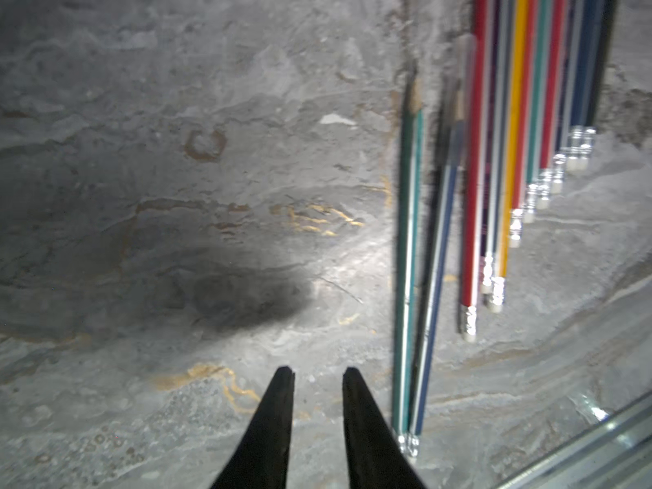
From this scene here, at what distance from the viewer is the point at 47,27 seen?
8.0 cm

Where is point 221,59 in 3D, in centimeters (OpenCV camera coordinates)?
(-3.7, -6.2, 9.4)

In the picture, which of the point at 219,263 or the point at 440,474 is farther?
the point at 440,474

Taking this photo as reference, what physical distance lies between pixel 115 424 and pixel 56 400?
2.4 centimetres

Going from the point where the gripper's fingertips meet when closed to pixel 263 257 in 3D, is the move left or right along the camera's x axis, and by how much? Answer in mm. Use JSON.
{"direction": "left", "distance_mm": 24}

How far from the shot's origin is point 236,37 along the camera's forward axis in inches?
3.66

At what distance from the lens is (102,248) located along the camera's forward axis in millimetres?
99

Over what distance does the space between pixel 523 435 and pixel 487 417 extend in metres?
0.038

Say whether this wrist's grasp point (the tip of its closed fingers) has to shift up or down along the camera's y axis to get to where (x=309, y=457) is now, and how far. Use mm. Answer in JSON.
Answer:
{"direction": "down", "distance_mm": 58}

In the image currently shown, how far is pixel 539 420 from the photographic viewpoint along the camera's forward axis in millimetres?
188

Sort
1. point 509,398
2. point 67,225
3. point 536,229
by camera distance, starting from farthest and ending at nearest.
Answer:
point 509,398 → point 536,229 → point 67,225

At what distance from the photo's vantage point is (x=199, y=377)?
12.1 centimetres

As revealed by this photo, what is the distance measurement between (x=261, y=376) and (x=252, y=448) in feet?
0.218

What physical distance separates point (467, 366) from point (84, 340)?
0.606ft

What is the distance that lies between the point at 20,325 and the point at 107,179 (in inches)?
2.39

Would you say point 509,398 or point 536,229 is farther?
point 509,398

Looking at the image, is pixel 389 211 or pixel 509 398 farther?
pixel 509 398

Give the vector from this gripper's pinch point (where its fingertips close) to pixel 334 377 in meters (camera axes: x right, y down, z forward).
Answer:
(0.006, 0.016, 0.042)

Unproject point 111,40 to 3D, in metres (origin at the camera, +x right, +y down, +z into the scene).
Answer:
(-0.070, -0.063, 0.085)

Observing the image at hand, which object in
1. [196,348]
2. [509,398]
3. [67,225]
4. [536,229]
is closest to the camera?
[67,225]

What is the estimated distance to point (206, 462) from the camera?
0.435 ft

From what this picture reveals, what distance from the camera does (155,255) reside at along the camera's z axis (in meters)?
0.104

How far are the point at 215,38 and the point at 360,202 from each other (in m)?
0.078

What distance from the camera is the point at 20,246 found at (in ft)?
0.304

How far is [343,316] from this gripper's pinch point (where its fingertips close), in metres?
0.038

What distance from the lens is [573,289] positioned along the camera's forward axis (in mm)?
166

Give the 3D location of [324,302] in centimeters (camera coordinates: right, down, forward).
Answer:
(-0.1, 2.4, 12.7)
